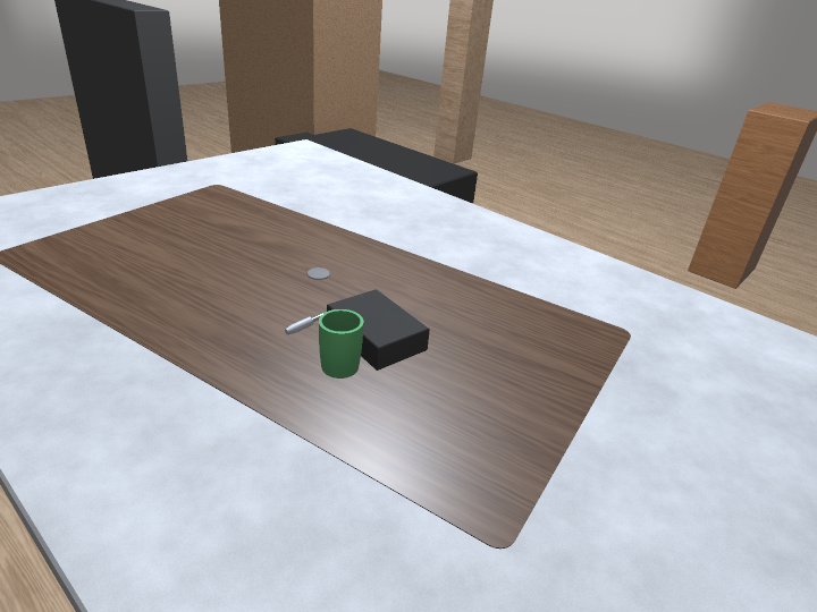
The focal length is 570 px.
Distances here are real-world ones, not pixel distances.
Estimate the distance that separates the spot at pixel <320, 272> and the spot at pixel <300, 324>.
10.6 centimeters.
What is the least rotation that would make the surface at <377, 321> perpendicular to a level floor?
90 degrees.
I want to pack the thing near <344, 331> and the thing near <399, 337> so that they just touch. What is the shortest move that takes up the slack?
0.5 centimeters.
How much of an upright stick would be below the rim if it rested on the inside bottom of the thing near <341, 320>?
4.0 centimeters.
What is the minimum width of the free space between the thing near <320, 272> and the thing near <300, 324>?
6.9 centimeters.
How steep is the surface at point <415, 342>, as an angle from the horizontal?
90 degrees.
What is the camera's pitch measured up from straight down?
59 degrees.
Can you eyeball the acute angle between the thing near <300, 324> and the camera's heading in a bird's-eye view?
40 degrees.
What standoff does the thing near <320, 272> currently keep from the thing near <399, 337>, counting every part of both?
7.4 centimeters.
